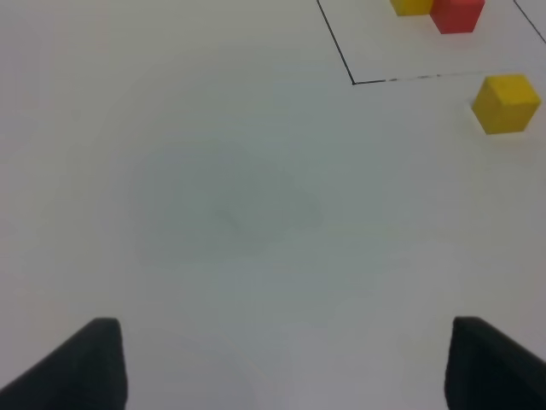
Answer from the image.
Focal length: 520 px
1. depth check: pixel (397, 211) vs pixel (263, 101), which is farther
A. pixel (397, 211)
B. pixel (263, 101)
B.
2. depth check: pixel (247, 172) vs pixel (29, 286), which is farther
A. pixel (29, 286)
B. pixel (247, 172)
B.
3. depth check: pixel (392, 243) vs pixel (339, 76), which is farther
A. pixel (392, 243)
B. pixel (339, 76)
B.
4. Please determine how far apart pixel (29, 286) and pixel (397, 211) are.
A. 7.9 inches
B. 11.8 inches
C. 17.6 inches
D. 26.3 inches
B.
5. Along the viewing direction, how far away is pixel (398, 196)?
A. 18.0 inches
B. 9.2 inches
C. 4.7 inches
A.
6. how far away is pixel (263, 101) from pixel (392, 243)
A. 4.9 inches
B. 7.8 inches
B.
